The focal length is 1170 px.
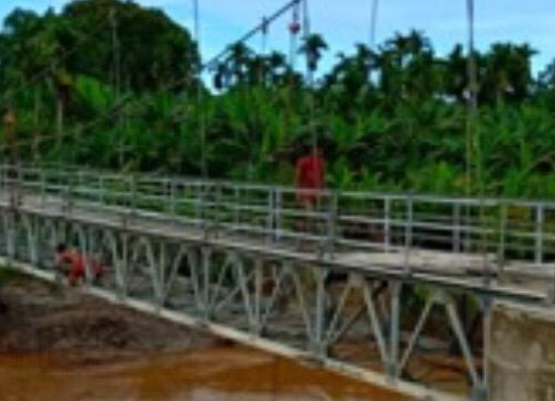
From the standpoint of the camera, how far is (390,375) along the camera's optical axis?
11.4 m

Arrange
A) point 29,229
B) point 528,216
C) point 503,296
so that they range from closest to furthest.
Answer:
point 503,296 → point 29,229 → point 528,216

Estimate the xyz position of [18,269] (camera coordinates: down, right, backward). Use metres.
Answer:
(1.16, -4.35, -19.68)

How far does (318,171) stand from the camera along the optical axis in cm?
1544

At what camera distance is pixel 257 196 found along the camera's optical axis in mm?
27600

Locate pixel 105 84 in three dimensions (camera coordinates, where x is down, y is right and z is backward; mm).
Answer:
(-4274, -6327, -42798)

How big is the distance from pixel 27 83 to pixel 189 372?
14332mm

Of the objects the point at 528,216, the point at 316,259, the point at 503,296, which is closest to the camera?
the point at 503,296

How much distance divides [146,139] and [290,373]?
381 inches

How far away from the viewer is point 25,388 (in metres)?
24.6

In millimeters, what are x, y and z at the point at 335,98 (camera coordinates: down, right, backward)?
(-3436, 1955, -39410)

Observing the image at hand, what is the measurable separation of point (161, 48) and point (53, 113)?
381 inches

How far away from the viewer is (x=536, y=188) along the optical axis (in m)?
28.7

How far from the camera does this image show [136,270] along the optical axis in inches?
683

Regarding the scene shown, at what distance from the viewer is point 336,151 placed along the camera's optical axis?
3387cm

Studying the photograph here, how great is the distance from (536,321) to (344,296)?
349cm

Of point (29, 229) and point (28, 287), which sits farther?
point (28, 287)

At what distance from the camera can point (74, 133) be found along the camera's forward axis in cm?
3325

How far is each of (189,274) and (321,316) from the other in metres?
6.17

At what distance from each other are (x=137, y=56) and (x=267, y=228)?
114ft

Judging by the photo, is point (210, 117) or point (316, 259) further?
point (210, 117)

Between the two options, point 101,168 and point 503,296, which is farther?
point 101,168

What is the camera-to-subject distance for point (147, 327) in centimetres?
2911
